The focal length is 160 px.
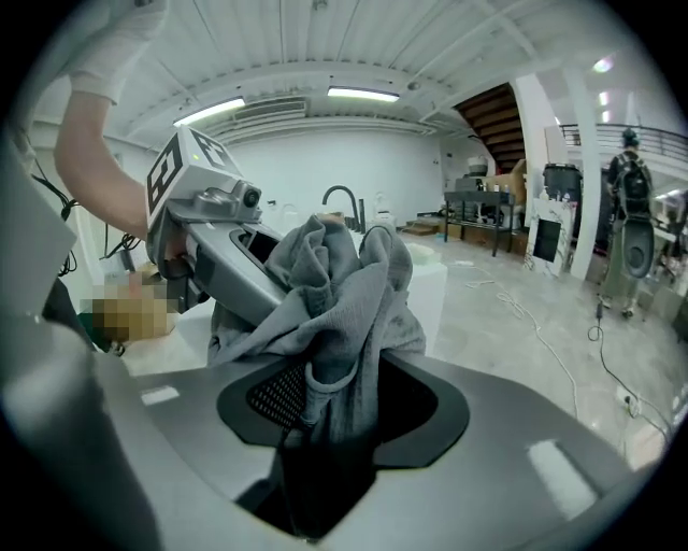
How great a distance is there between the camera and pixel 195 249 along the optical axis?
83 millimetres

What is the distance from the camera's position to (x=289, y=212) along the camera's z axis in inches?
118.16

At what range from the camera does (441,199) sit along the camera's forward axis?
380.3 cm

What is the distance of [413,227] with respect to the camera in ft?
10.985

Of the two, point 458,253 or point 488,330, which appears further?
point 458,253

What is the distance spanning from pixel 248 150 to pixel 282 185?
1047mm

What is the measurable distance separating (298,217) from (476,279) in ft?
9.794

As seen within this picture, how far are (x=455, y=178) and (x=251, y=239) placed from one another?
526.6 cm

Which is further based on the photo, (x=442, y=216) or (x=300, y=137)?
(x=442, y=216)

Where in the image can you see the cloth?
(344, 312)

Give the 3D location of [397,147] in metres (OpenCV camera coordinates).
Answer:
(1.220, -2.827, 3.166)

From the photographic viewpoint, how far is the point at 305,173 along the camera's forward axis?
2997 mm

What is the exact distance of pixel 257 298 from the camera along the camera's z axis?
0.085 meters

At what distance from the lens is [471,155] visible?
2995 mm

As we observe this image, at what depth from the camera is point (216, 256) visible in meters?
0.083

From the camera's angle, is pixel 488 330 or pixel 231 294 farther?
pixel 488 330

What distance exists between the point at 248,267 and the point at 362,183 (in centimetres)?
374.8

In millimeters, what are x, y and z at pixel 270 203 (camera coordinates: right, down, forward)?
(-1519, -1351, 3038)
